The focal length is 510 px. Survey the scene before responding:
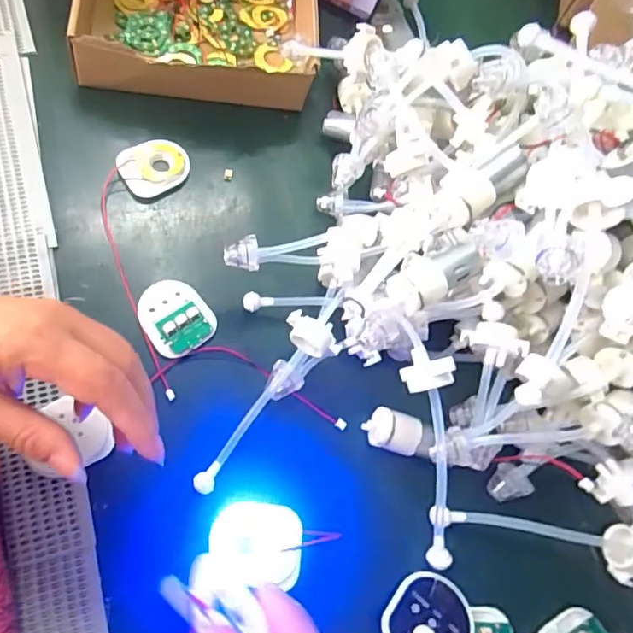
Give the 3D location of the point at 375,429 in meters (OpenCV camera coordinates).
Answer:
(0.036, 0.078, 0.378)

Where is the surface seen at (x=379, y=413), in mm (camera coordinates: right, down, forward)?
(39, 67, 381)

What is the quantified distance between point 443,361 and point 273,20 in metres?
0.389

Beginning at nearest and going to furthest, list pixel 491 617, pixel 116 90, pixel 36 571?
1. pixel 36 571
2. pixel 491 617
3. pixel 116 90

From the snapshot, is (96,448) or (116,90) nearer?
(96,448)

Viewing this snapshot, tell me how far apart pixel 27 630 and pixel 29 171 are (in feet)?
1.067

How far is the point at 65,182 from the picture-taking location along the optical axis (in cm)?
41.8

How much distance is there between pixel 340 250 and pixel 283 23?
28.4cm

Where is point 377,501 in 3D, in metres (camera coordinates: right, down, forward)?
(0.037, 0.128, 0.383)

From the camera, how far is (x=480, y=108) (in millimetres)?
393

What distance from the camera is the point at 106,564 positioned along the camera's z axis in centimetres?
31.2

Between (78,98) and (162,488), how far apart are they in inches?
13.50

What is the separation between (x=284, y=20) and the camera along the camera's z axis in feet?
1.683

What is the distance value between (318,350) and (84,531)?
19.5 cm

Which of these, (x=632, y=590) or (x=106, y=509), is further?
(x=632, y=590)

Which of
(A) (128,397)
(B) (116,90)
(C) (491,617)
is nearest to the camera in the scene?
(A) (128,397)

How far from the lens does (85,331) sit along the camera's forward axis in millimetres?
230

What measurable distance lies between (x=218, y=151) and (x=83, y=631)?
370 millimetres

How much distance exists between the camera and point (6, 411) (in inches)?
8.32

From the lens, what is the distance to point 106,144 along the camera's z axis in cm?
43.1

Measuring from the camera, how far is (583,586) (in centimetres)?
39.6

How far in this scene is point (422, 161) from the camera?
1.244 feet
